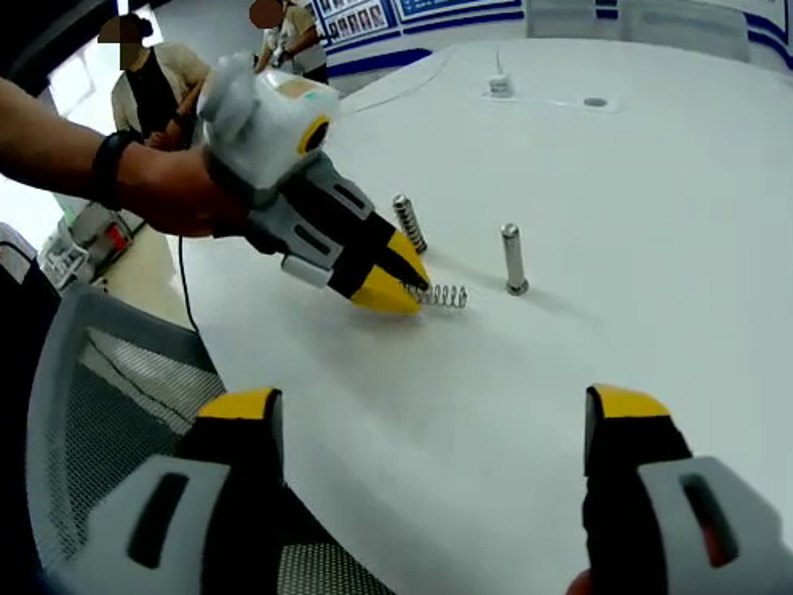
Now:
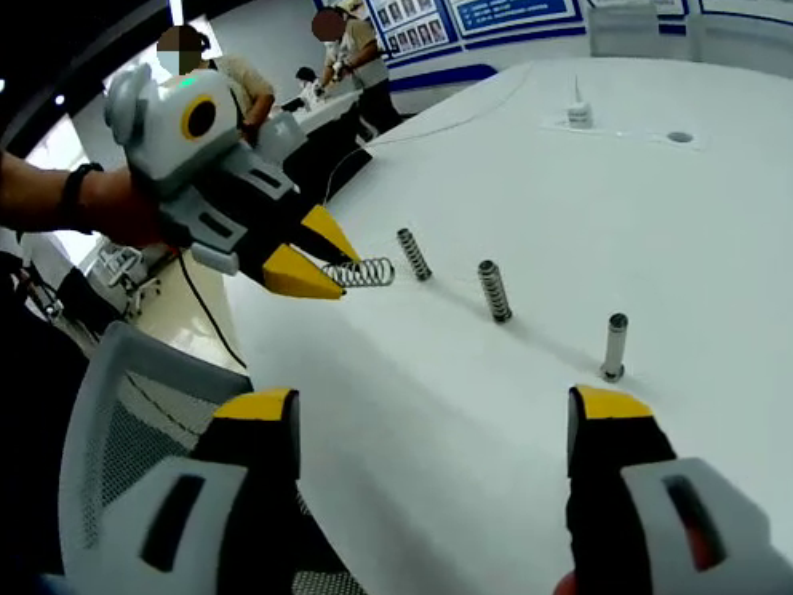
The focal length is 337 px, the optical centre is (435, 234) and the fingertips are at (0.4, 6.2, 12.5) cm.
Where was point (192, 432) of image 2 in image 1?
[144, 391]
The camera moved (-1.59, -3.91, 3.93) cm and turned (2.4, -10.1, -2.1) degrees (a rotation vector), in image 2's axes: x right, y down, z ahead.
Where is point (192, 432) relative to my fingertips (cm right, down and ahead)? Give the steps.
In image 1: (144, 391)
Lens distortion: too large to triangulate
Depth by eye ≈ 19.9 cm
Right of the camera ≈ -21.3 cm
Down from the camera ≈ 17.4 cm
Offset = (right, down, depth) − fingertips = (-21.3, 17.4, 19.9) − (0.4, 6.2, 12.5) = (-21.7, 11.2, 7.4) cm
Between the fingers? no
